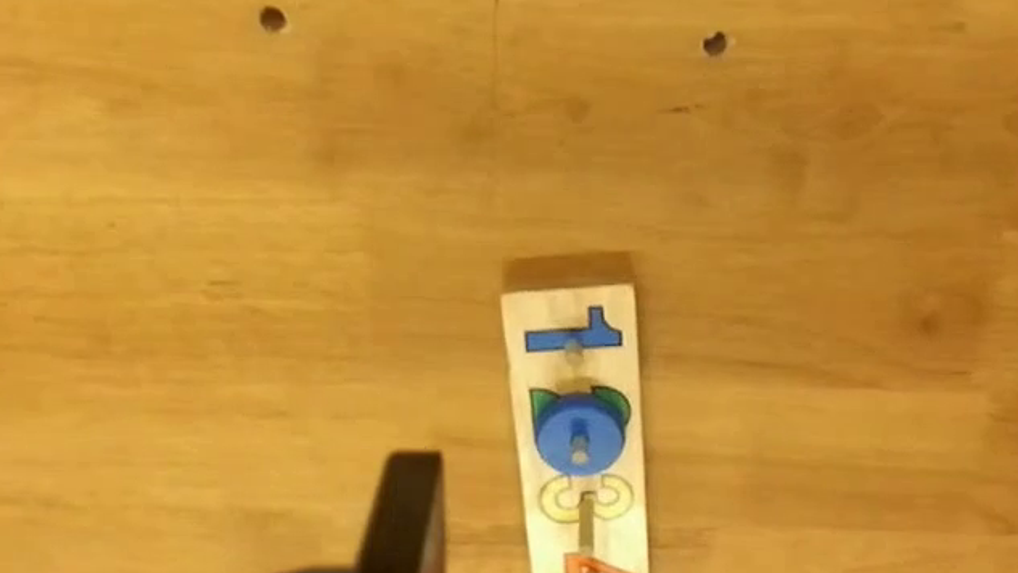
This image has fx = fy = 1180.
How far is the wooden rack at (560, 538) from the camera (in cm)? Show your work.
True size ~ 5.4 cm
Edge pixels: (522, 486), (645, 479)
Size in the image = sqrt((645 - 522)**2 + (486 - 479)**2) = 123 px
Distance from the camera = focal length * true size / size in the image = 1180 * 5.4 / 123 = 51.8 cm
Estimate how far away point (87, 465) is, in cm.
52.9
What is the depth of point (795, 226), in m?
0.465
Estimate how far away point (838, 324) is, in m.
0.487
